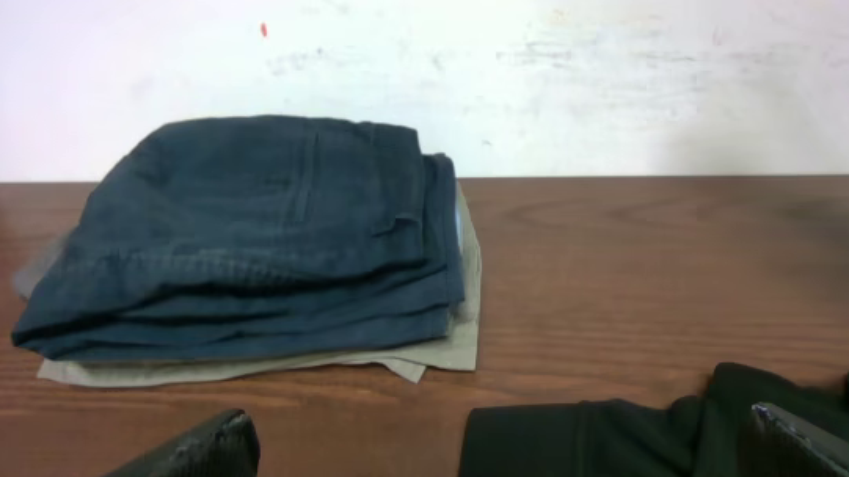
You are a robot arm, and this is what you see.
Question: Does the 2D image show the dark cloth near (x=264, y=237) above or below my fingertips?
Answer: Above

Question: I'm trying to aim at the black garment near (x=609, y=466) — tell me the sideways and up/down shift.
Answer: Right 2 inches, then down 6 inches

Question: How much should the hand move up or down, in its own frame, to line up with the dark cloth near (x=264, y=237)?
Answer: Down 3 inches

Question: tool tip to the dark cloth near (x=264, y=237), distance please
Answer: Approx. 12 inches

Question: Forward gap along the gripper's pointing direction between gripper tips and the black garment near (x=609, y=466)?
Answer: Approx. 5 inches

